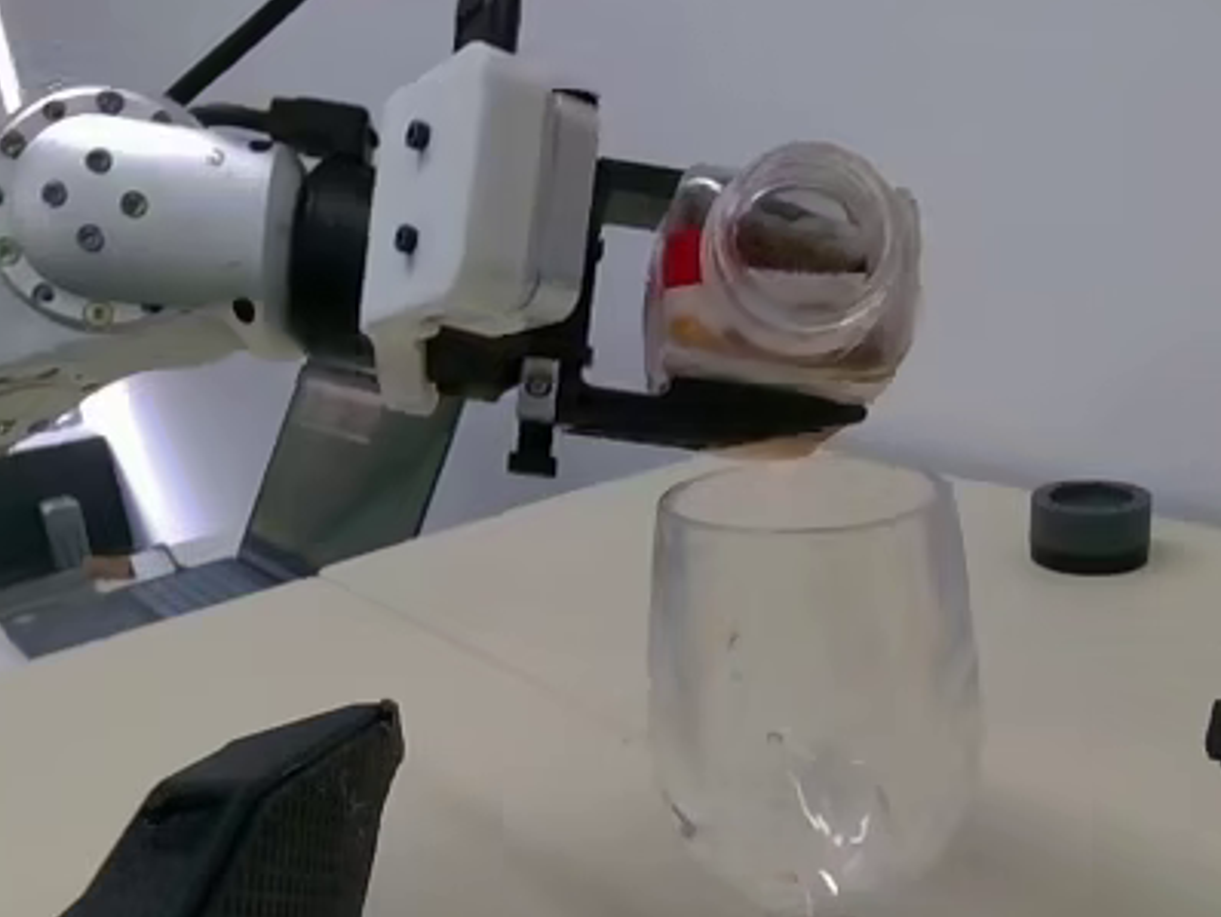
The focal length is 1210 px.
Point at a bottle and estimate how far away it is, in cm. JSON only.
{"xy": [783, 259], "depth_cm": 23.5}
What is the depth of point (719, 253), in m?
0.235
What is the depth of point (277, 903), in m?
0.074
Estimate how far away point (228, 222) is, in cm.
26.7
